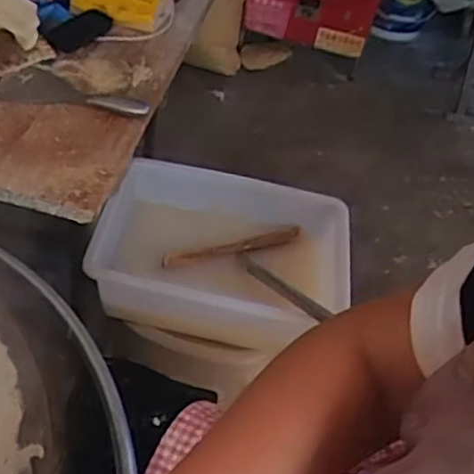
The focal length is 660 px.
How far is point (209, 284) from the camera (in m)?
0.926
